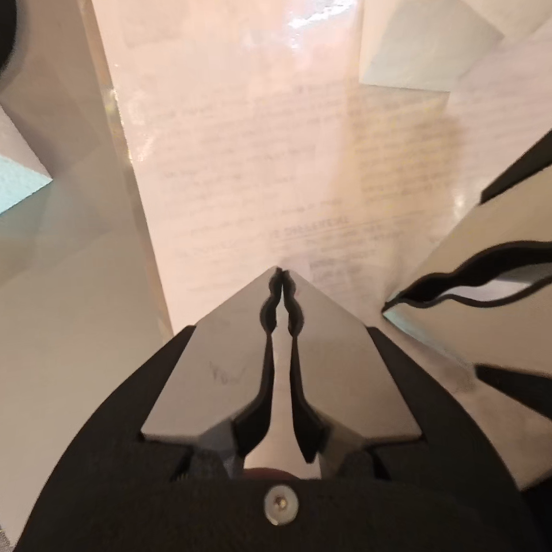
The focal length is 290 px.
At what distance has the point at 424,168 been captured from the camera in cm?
15.4

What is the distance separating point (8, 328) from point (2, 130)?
0.304 feet

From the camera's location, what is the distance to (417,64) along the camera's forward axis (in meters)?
0.141

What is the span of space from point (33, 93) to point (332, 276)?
172mm

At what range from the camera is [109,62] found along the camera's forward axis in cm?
15.5

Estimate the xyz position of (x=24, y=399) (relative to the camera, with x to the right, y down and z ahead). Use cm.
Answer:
(-12.9, 6.4, 15.1)

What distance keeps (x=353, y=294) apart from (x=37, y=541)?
5.40 inches

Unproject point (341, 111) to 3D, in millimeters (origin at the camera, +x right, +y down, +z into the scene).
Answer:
(34, -82, 156)

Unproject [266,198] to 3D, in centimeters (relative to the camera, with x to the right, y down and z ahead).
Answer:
(-0.4, -3.8, 15.4)

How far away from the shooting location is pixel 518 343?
77 millimetres

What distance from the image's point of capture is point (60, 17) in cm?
15.5

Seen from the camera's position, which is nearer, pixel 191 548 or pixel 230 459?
pixel 191 548

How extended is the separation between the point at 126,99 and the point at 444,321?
17.6cm

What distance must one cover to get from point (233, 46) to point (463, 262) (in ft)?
0.486

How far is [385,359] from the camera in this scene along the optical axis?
81 mm

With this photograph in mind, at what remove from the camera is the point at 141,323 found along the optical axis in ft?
0.500

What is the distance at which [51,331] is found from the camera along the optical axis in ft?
0.498

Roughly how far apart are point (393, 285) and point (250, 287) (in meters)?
0.081

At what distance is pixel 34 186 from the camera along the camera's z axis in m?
0.149
